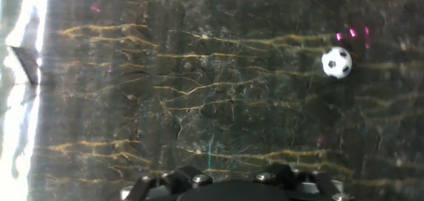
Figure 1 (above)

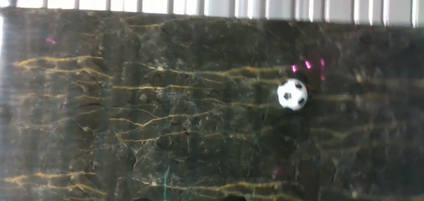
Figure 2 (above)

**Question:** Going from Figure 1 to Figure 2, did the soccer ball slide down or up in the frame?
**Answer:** Down

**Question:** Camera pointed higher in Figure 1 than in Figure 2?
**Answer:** No

